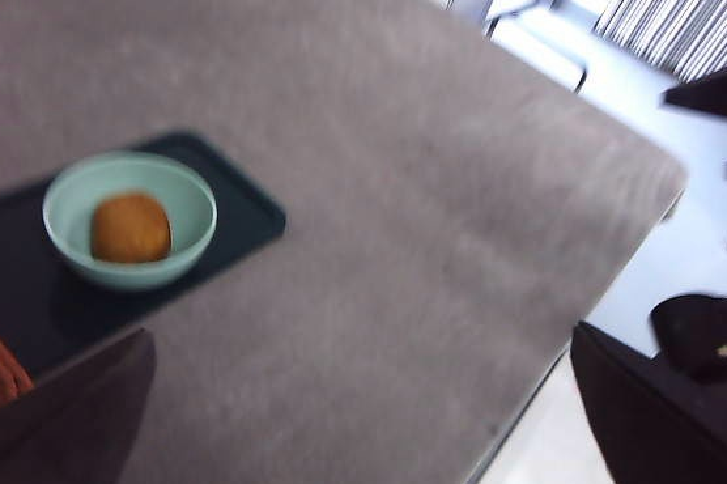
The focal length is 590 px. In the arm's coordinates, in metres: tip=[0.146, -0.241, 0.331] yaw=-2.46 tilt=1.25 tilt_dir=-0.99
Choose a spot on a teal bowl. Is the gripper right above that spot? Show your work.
Teal bowl: pixel (98, 178)
Where the gripper would land: below the picture
Gap right in the picture ≈ -0.155 m
Gap up in the picture ≈ 0.306 m
Picture right, in the arm's axes = (cos(yaw), sin(yaw)) = (cos(-2.46), sin(-2.46)) = (-0.777, -0.630)
Picture up, in the arm's axes = (-sin(yaw), cos(yaw)) = (0.630, -0.777)
Move = gap right × picture right + gap up × picture up = -0.155 × (-0.777, -0.630) + 0.306 × (0.630, -0.777) = (0.313, -0.140) m
Goal = tip + move = (0.146, -0.241) + (0.313, -0.140) = (0.459, -0.381) m
Distance to move = √(0.313² + (-0.140)²) = 0.343 m
Lined up (within 0.02 m)? 0.343 ≥ 0.02, so no
